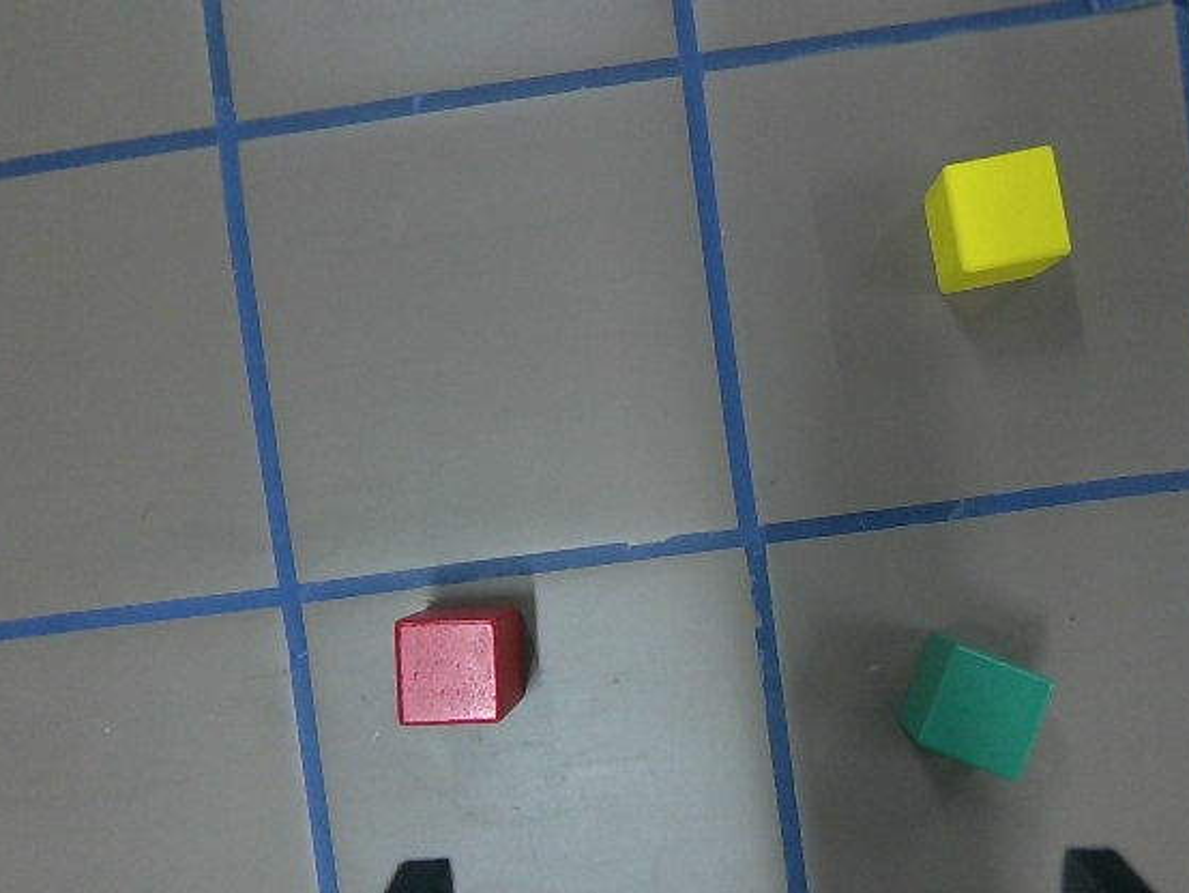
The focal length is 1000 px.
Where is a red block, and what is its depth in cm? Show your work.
Location: (460, 655)
Edges: (398, 668), (525, 663)
Apparent span = √((525 - 398)² + (668 - 663)²) = 127 px
True span ≈ 6.3 cm
Depth = focal length · true span / apparent span = 1000 · 6.3 / 127 = 49.6 cm
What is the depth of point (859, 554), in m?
0.497
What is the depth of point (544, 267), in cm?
49.9
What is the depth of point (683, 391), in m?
0.498
